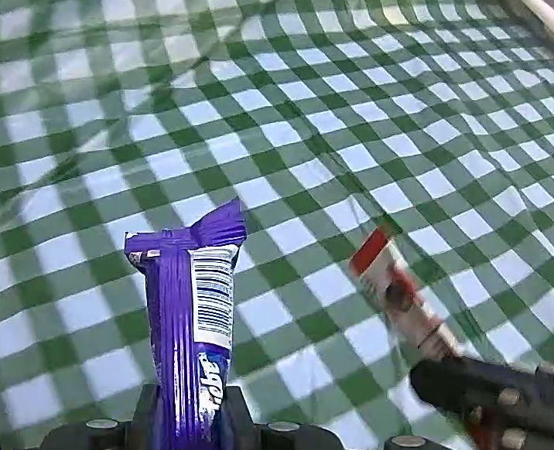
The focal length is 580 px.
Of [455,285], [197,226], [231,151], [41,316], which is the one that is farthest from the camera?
[231,151]

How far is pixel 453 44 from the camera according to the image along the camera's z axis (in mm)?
763

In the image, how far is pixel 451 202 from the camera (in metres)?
0.540

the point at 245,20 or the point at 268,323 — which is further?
the point at 245,20

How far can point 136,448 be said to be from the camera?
3.85 inches

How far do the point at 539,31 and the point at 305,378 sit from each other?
0.768 metres

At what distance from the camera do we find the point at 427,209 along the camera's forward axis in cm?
52.9

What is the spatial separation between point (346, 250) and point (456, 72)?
0.367 meters

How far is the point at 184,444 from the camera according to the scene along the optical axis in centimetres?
13.1

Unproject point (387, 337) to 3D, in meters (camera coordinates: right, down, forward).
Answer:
(0.084, 0.083, 0.421)

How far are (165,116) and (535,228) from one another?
37.5 centimetres

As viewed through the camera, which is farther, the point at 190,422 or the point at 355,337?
the point at 355,337

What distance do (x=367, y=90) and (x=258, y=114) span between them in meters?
0.149

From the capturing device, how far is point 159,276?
0.504 feet

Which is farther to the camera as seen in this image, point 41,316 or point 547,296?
point 547,296

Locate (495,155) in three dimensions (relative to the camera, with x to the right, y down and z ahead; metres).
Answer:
(0.246, -0.079, 0.609)

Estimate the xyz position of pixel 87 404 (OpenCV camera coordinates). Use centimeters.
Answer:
(-12.2, 11.8, 34.9)

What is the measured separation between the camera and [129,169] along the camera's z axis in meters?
0.499

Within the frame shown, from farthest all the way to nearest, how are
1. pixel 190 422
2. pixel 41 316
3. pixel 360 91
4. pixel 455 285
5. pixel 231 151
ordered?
pixel 360 91 → pixel 231 151 → pixel 455 285 → pixel 41 316 → pixel 190 422

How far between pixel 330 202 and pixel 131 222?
0.573 feet

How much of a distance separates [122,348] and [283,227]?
17.3 cm

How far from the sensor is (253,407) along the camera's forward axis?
367 mm

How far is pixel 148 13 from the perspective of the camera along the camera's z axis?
1.894 feet
